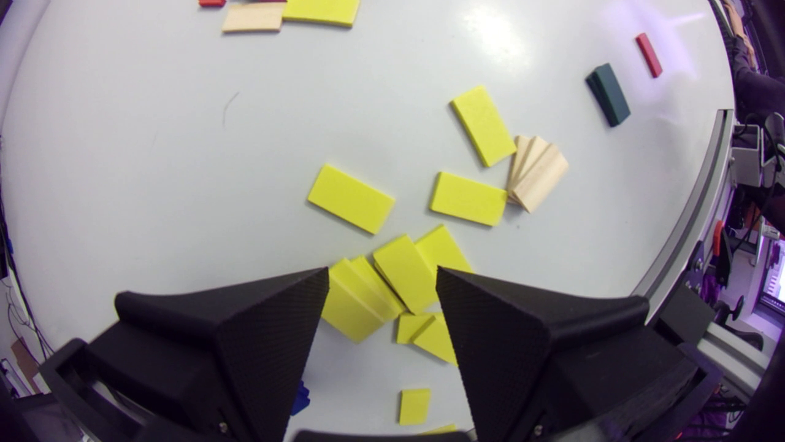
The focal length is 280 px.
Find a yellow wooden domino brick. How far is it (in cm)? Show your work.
Position in the image: (341, 194)
Opposite edges: (316, 181), (385, 217)
Size in pixels = √((385 - 316)² + (217 - 181)²) = 78 px
Real size ≈ 4.1 cm
Depth = focal length · real size / size in pixels = 280 · 4.1 / 78 = 14.7 cm
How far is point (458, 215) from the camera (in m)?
0.147
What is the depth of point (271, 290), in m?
0.078
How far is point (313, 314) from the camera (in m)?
0.112
